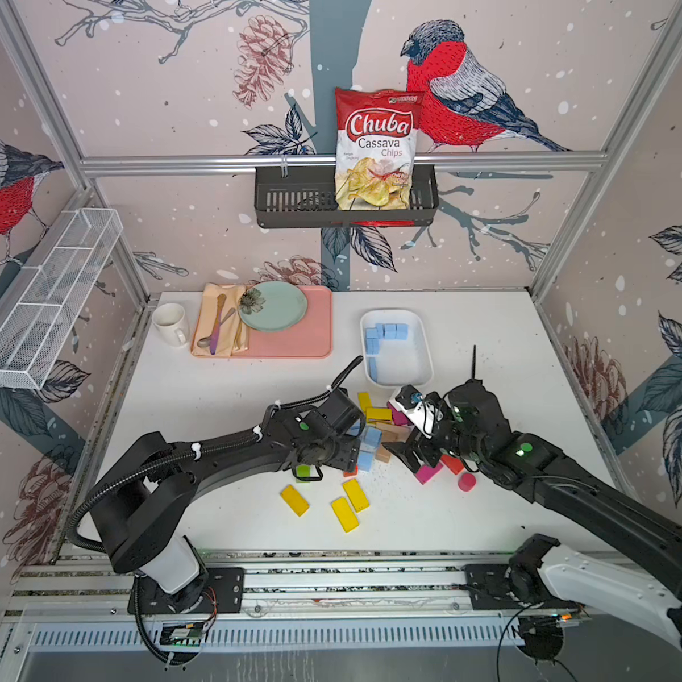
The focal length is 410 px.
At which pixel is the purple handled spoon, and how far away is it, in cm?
(221, 298), 121.1 cm
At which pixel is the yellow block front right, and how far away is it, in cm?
(358, 498), 85.0 cm
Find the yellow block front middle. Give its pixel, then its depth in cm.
(347, 518), 82.6 cm
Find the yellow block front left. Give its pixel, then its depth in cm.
(299, 506), 83.9 cm
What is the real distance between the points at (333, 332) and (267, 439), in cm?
59.0
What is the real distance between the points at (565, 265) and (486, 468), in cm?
80.0
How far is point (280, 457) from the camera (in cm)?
56.7
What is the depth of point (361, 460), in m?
0.89
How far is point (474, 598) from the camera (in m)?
0.73
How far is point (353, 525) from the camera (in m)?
0.82
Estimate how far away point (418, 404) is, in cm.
67.9
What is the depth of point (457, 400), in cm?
62.3
